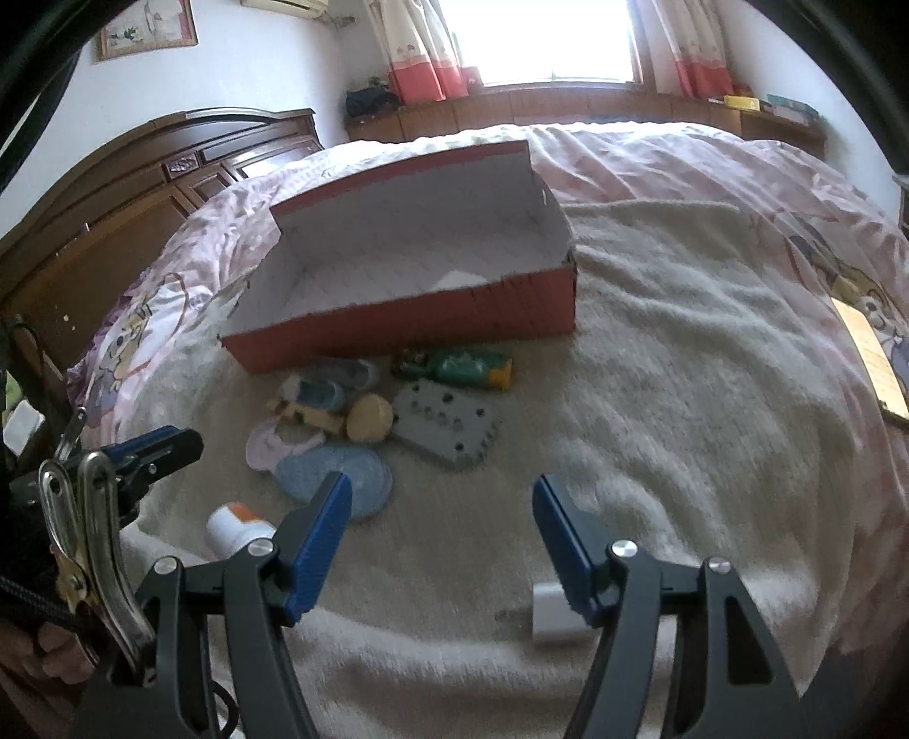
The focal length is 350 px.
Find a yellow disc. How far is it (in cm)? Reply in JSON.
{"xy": [368, 418], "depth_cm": 19.8}
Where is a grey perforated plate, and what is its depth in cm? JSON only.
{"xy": [445, 424], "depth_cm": 19.4}
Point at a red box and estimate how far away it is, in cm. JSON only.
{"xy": [408, 333], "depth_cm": 22.1}
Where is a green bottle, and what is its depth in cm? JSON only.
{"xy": [460, 367], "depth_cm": 21.1}
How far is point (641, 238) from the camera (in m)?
0.26
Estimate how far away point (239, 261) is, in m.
0.56
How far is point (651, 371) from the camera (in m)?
0.18
